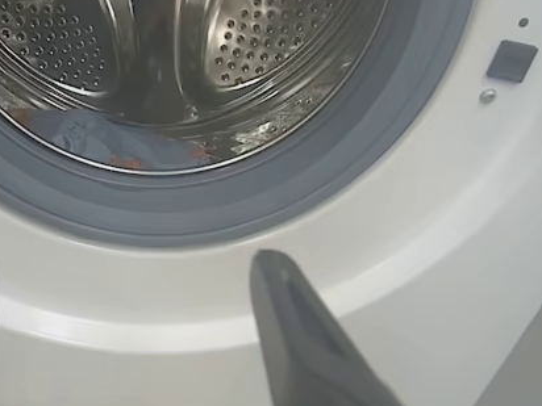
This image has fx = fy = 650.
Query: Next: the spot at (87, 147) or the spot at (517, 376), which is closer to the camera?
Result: the spot at (87, 147)
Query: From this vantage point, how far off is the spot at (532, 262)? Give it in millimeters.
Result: 445 mm
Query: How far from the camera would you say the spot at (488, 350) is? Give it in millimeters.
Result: 486 mm
